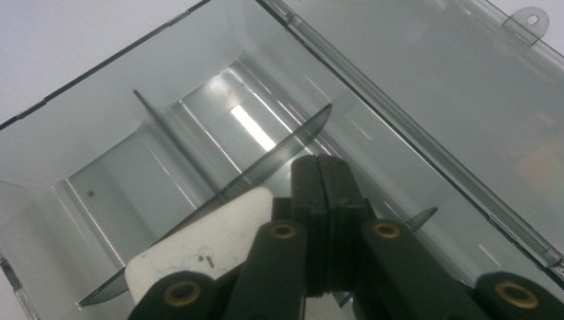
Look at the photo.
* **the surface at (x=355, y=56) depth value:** 17.1 cm
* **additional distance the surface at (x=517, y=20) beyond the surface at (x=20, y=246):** 6.6 cm
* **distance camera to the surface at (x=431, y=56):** 17.1 cm
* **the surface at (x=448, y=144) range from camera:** 15.6 cm
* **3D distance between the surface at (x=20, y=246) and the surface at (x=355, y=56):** 16.8 cm
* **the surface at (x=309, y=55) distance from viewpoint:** 12.3 cm
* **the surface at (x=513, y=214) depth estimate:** 14.2 cm
